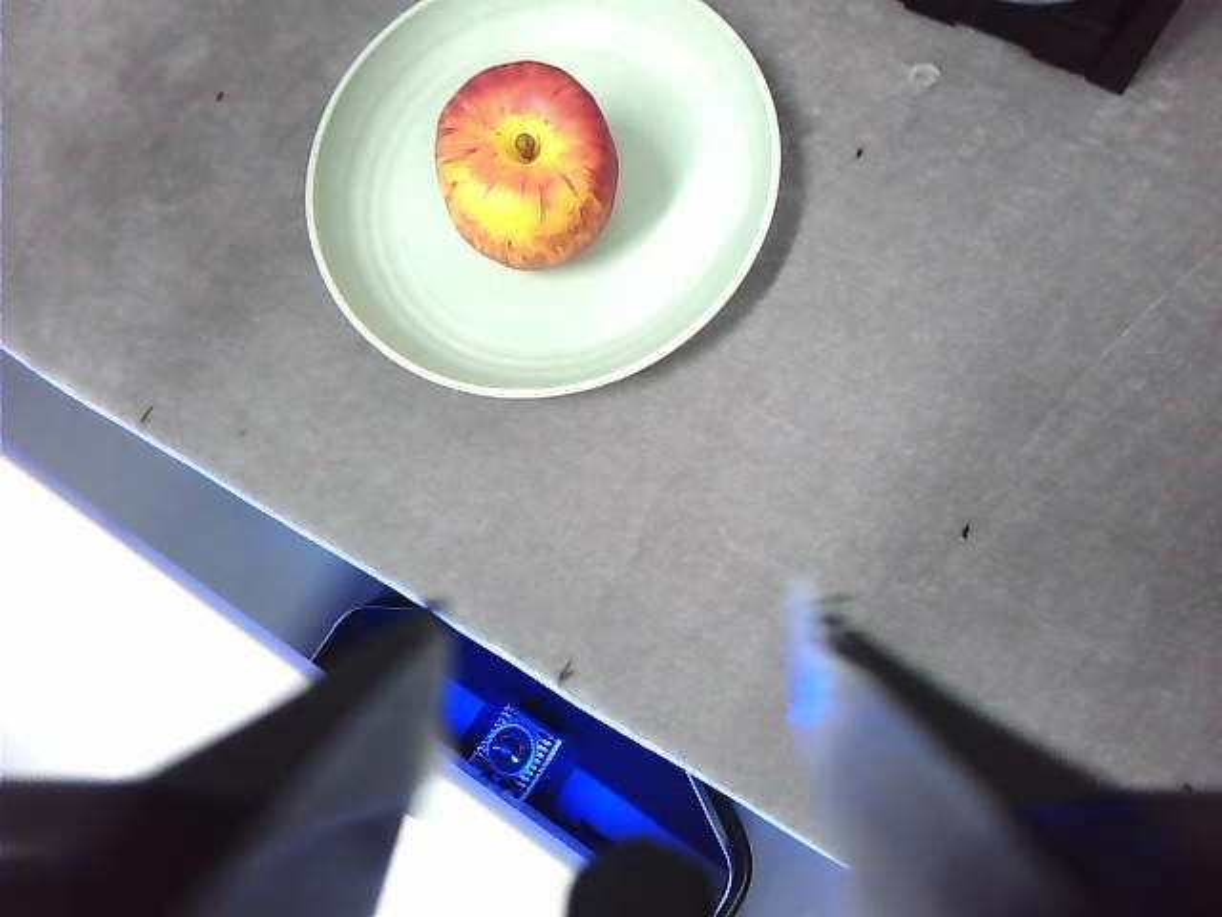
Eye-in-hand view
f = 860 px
[request] Would you say the apple is wider than 40mm? Write 1 for yes and 0 for no.
[reply] 1
[request] In camera terms, the target is the apple @ (527, 167): what left/right, up/down and forward/back move should the green plate @ (676, 85) make to get there?
[reply] Left by 58mm / down by 59mm / back by 68mm
